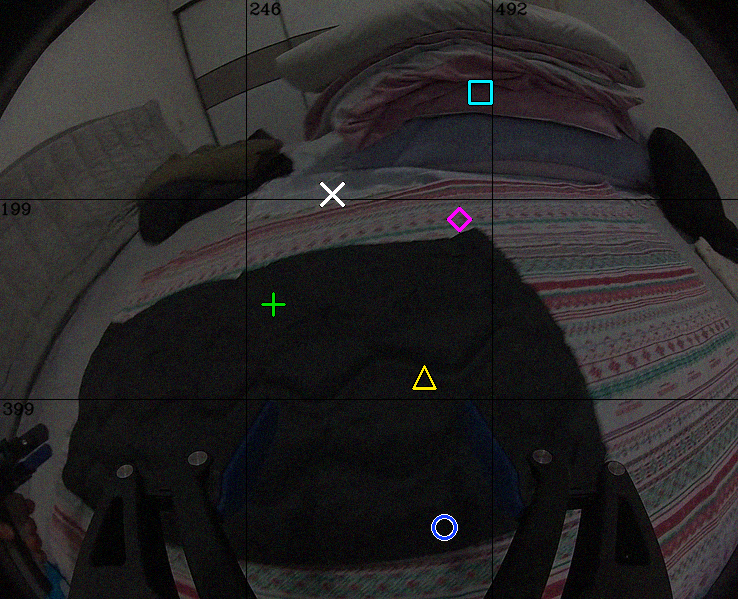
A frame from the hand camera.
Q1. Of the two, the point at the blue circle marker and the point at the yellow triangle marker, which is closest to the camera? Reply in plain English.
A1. The point at the blue circle marker, it seems.

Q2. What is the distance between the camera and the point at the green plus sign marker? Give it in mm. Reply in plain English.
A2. 308 millimetres or so.

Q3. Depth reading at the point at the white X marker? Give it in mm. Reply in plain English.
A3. Depth: 565 millimetres.

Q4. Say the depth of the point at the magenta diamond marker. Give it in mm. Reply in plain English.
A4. The point at the magenta diamond marker sits about 418 millimetres away.

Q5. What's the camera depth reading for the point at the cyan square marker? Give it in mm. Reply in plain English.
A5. I'd estimate 401 millimetres.

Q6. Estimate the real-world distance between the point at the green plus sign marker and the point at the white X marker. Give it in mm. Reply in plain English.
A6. That's roughly 364 millimetres.

